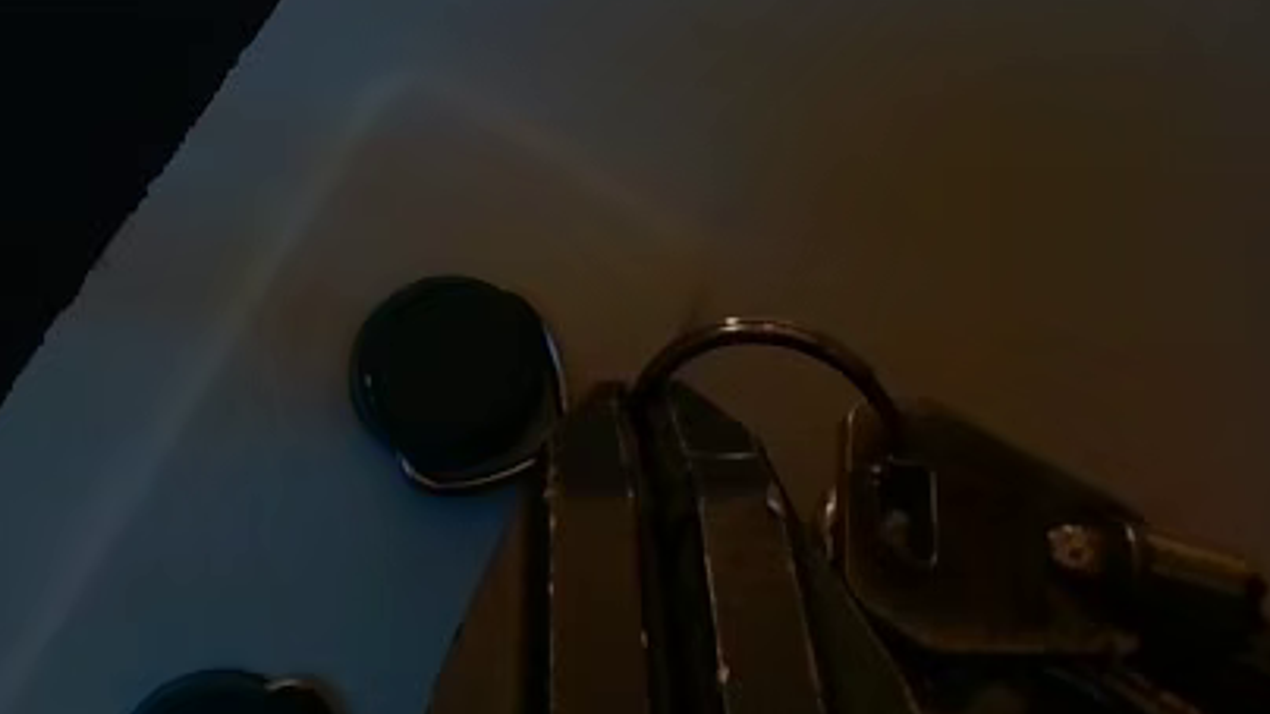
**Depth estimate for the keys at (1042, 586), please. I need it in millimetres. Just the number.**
107

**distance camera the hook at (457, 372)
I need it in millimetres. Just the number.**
120

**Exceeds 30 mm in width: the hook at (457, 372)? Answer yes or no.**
No

